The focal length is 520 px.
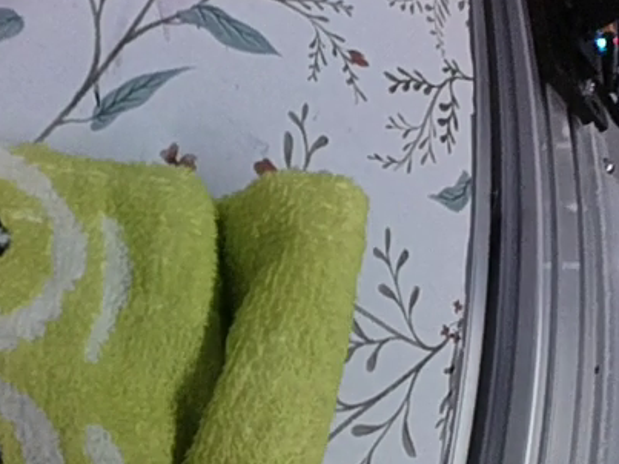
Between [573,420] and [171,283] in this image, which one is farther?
[573,420]

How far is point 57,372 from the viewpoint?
0.237 feet

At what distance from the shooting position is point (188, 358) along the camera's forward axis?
84mm

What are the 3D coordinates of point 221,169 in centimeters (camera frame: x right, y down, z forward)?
(-2.0, -1.5, 12.1)

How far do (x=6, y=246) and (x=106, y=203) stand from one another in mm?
19

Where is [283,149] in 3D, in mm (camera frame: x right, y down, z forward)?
(-7, -21, 134)

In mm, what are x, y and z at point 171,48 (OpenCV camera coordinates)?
(-33, -46, 122)

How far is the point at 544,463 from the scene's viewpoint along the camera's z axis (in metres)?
0.178

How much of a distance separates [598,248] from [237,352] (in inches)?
8.96

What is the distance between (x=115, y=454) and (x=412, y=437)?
9.0 centimetres

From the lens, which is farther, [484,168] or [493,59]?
[493,59]

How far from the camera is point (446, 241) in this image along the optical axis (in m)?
0.165

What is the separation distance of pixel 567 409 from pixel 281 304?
168mm

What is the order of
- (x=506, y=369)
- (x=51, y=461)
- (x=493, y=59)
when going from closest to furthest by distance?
(x=51, y=461) → (x=506, y=369) → (x=493, y=59)

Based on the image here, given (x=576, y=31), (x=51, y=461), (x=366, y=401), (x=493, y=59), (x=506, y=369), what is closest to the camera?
(x=51, y=461)

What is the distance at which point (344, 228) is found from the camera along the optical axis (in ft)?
0.304

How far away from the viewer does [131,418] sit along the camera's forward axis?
77mm

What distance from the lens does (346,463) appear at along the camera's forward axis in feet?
0.397

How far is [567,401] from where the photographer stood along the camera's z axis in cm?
19.5

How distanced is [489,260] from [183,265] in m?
0.142

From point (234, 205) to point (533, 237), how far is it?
0.155 m

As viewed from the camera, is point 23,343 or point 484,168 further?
point 484,168

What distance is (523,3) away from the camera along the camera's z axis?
0.880 ft
